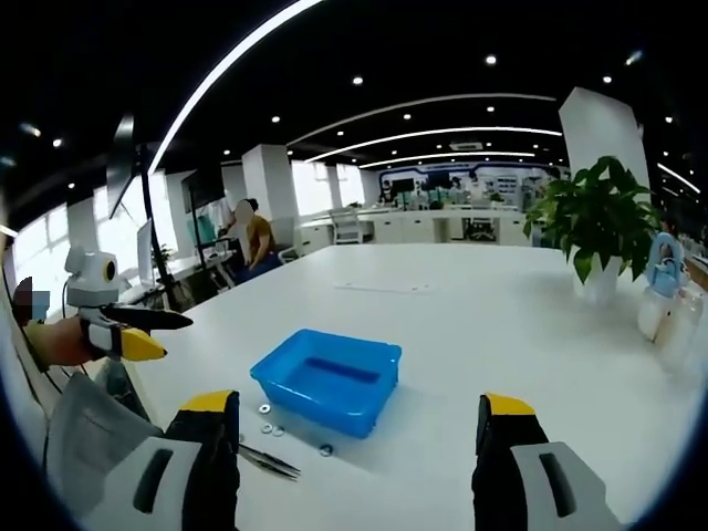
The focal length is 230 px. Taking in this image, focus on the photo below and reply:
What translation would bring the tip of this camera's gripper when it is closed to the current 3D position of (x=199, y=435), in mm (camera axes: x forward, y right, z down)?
(-68, -62, -5)

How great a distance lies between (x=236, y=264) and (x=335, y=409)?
2452mm

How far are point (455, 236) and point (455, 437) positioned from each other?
4.115 meters

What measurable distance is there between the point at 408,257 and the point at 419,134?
441.0 centimetres

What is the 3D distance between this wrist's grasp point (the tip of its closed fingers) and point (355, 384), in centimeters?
18.3

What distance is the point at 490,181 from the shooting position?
435.6 centimetres

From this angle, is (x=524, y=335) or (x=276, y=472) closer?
(x=276, y=472)

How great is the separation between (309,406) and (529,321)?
0.402 meters

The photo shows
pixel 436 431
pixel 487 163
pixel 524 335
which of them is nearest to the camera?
pixel 436 431

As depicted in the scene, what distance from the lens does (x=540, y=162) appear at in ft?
11.883

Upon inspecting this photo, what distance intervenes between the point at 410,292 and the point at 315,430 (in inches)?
16.08

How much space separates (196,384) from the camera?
30.3cm

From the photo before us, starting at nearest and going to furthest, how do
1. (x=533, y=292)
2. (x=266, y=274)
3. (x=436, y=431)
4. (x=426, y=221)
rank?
(x=436, y=431), (x=533, y=292), (x=266, y=274), (x=426, y=221)

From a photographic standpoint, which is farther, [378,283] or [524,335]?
[378,283]

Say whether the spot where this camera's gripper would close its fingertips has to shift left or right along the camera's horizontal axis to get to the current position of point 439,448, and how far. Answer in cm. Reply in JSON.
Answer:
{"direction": "right", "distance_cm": 7.9}

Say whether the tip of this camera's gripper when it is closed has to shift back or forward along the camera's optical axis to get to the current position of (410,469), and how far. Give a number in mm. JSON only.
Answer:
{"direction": "forward", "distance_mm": 39}

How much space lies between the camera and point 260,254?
2078 mm

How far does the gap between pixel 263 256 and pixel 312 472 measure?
85.02 inches

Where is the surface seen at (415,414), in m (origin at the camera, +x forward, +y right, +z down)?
(0.232, 0.067, 0.152)

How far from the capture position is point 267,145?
334.6cm

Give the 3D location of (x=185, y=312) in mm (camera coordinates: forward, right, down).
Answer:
(630, -579, 102)

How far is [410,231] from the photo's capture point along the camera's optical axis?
255.7cm

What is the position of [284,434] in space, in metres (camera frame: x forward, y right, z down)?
(0.222, -0.084, 0.177)

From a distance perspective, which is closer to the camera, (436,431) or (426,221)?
(436,431)

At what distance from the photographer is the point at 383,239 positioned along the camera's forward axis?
277.4cm

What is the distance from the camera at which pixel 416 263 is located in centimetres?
78.1

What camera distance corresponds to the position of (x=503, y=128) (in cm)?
312.6
